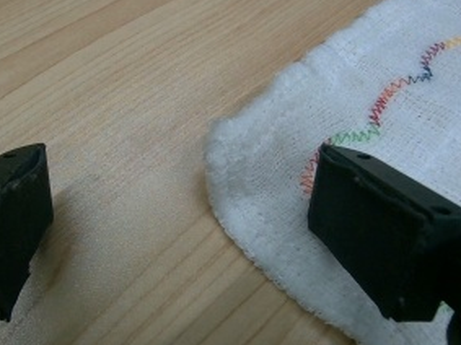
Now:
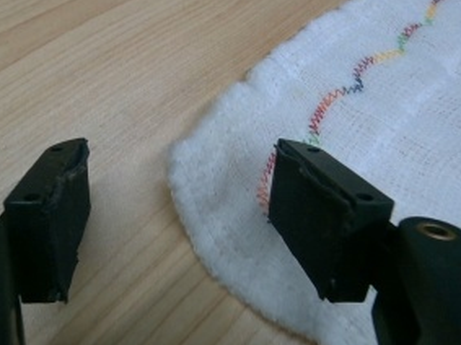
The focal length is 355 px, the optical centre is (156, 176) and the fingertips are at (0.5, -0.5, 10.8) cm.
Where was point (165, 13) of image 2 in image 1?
[181, 27]
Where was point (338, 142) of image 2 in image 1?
[402, 134]
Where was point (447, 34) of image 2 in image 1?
out of view
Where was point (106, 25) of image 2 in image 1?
[117, 43]
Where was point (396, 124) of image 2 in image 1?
out of view
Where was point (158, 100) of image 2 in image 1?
[171, 121]
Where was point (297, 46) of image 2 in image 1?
[354, 33]
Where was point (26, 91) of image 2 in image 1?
[30, 117]
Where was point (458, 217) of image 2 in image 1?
out of view
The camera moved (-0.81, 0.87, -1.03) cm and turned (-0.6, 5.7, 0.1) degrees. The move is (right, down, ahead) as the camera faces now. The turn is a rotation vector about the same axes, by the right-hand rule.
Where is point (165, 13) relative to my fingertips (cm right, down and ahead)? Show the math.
Match in image 1: (181, 27)
Lens distortion: small
With the camera's turn undone = (181, 27) rotated by (0.6, -5.7, -0.1) degrees = (145, 23)
Shift in x = 145 − 165 = -20 px
Pixels from centre = 145 − 156 = -11 px
Depth = (focal length × move right − pixels from centre × move ahead) ÷ shift = (355 × (-0.81) − (-11) × (-1.03)) ÷ (-20) = (-287.55 − 11.33) ÷ (-20) = -298.88 ÷ (-20) = 14.9 cm
Right of the camera = (x − centre x) × depth ÷ focal length = (165 − 156) × 14.9 ÷ 355 = 0.4 cm
Down from the camera = (y − centre y) × depth ÷ focal length = (13 − 176) × 14.9 ÷ 355 = -6.8 cm
Offset = (right, down, depth) − fingertips = (0.4, -6.8, 14.9) − (0.5, -0.5, 10.8) = (-0.1, -6.3, 4.1) cm
If I closed now, would that point be between the fingertips? no
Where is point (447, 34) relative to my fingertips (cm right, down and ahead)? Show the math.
Match in image 1: out of view, so can't triangulate
Estimated depth ≈ 16.3 cm
Right of the camera ≈ 13.5 cm
Down from the camera ≈ -6.6 cm
Offset = (right, down, depth) − fingertips = (13.5, -6.6, 16.3) − (0.5, -0.5, 10.8) = (13.0, -6.1, 5.5) cm
If I closed now, would that point be between the fingertips? no
